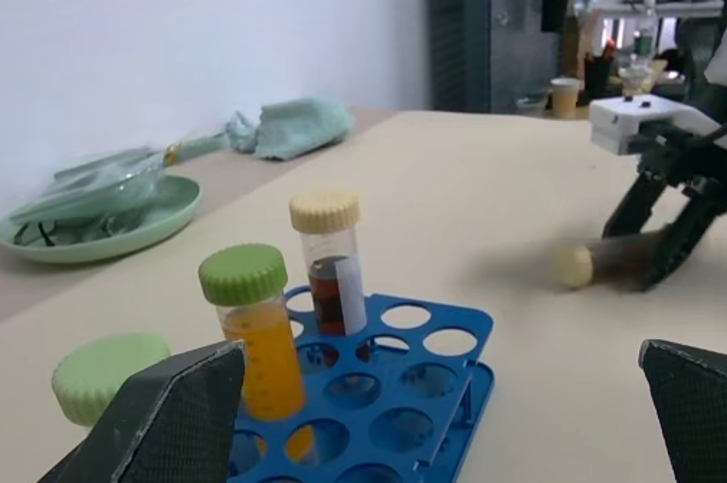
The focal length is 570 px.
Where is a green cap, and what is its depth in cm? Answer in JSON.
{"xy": [245, 273], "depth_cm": 21.5}
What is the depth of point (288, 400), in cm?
25.0
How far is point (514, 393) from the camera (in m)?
0.32
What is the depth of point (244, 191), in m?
0.67
